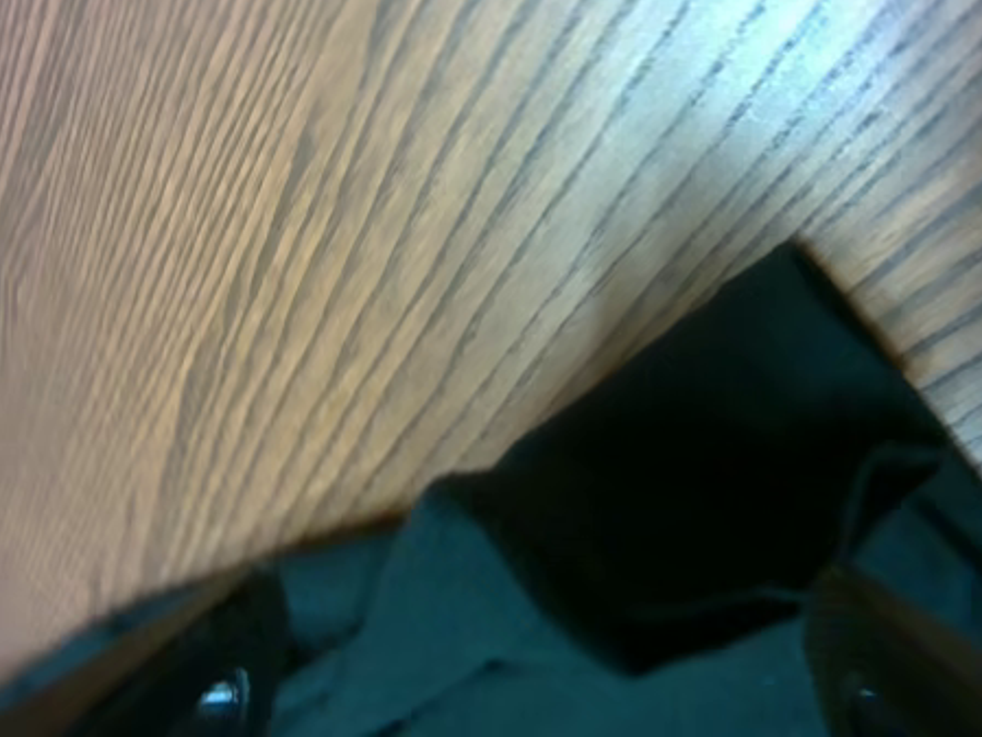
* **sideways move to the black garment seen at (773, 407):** right by 2 in
